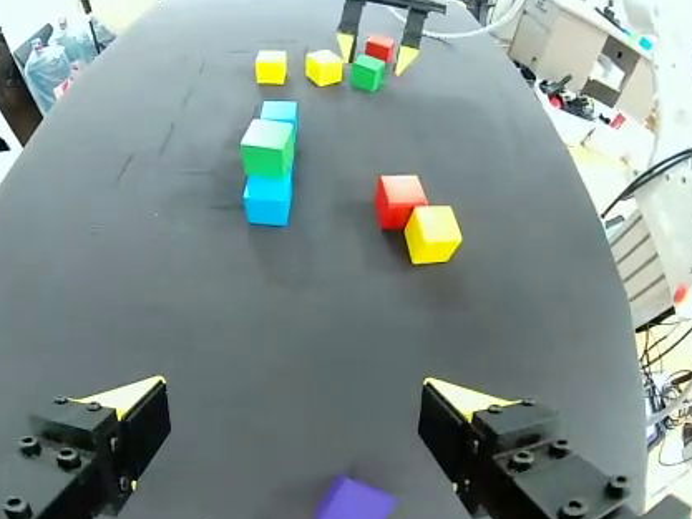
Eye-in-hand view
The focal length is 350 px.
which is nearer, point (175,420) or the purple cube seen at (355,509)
The purple cube seen at (355,509).

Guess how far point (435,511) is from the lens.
Around 16.9 cm.

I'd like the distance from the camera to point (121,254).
Around 22.8 cm.

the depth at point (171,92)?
Around 33.6 cm.

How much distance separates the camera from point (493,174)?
Around 31.9 cm.

